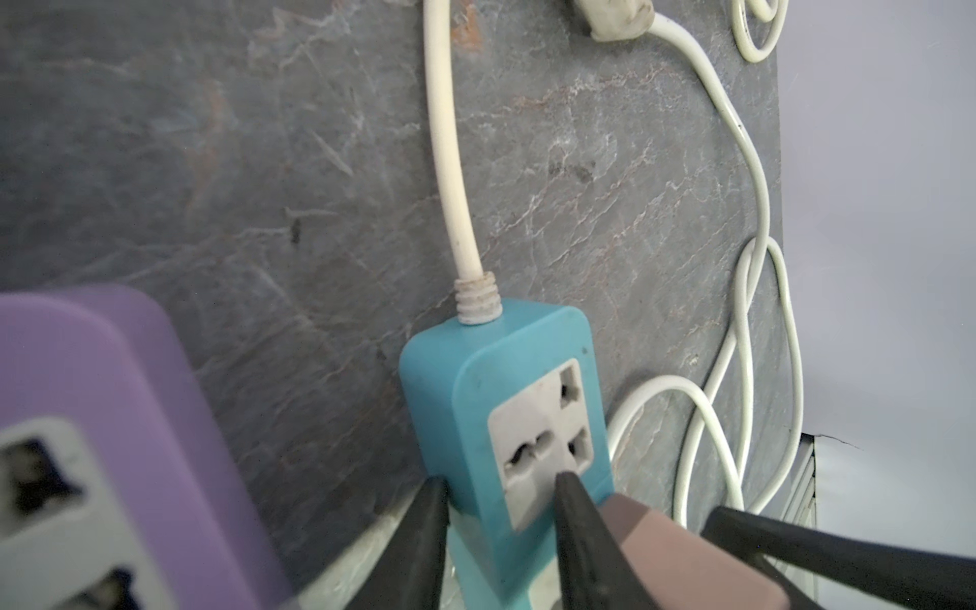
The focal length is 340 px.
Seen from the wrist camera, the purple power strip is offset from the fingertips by 5.0 centimetres left.
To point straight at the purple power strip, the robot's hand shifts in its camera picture up.
